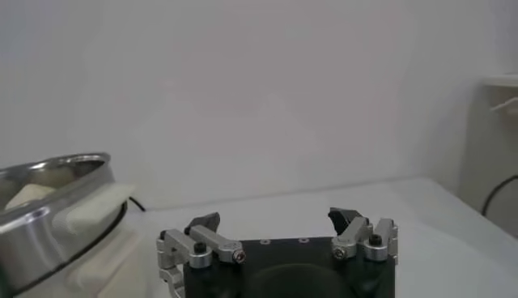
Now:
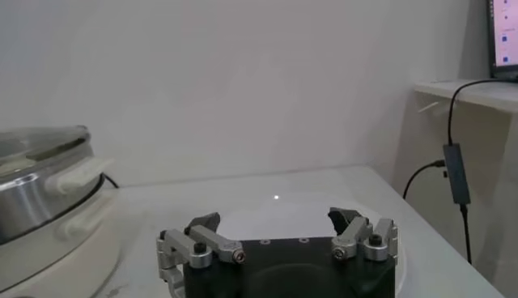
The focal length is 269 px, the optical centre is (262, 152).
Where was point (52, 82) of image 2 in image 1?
[75, 102]
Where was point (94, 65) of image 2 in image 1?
[117, 81]
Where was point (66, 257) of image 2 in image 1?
out of view
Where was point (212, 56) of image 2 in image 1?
[242, 62]
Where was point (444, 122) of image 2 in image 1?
out of view
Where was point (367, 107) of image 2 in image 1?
[423, 108]
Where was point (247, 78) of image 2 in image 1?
[281, 84]
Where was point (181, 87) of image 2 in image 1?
[209, 98]
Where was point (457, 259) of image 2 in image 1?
out of view
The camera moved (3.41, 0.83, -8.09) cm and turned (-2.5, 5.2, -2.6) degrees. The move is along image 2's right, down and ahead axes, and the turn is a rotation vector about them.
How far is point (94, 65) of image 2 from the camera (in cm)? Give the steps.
Same point in image 1: (117, 81)
Lens distortion: small
With the camera's turn undone = (117, 81) rotated by (2.5, -5.2, 2.6) degrees = (85, 56)
Parallax in x = 85 - 94 = -9 px, too small to triangulate
Estimated depth ≈ 63.2 cm
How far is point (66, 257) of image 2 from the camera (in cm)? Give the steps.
Same point in image 1: out of view, so can't triangulate
Estimated depth ≈ 35.0 cm
